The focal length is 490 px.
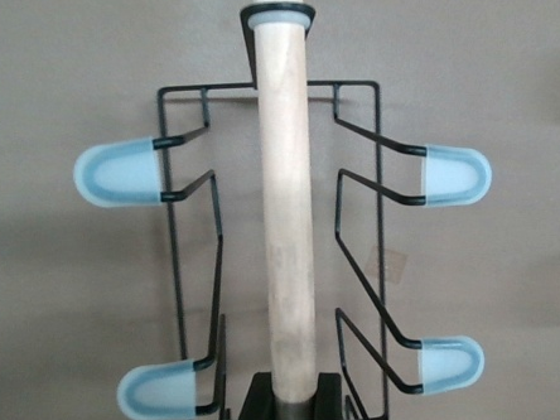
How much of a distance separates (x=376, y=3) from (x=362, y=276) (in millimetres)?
197

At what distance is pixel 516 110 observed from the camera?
1.200 ft

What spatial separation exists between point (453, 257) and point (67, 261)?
275 millimetres

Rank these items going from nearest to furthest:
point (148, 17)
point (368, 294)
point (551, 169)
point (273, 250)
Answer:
1. point (273, 250)
2. point (148, 17)
3. point (368, 294)
4. point (551, 169)

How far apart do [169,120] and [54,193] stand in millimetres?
85

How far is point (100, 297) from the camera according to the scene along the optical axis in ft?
1.091

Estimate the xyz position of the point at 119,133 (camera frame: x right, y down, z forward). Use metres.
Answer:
(-0.102, -0.049, 0.323)

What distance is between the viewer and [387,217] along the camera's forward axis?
359 mm

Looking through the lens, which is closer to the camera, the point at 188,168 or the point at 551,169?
the point at 188,168

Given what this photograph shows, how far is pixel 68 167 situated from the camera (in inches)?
12.65

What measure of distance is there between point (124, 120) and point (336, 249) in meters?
0.167

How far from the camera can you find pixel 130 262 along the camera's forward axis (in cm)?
33.3

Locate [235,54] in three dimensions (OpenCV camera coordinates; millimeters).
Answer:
(-29, -103, 329)

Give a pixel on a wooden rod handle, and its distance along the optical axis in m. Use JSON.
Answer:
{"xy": [280, 160], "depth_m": 0.134}

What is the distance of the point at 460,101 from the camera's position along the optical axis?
0.358 metres

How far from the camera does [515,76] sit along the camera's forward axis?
36.3 cm

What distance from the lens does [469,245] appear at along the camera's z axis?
14.64 inches

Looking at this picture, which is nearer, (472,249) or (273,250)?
(273,250)
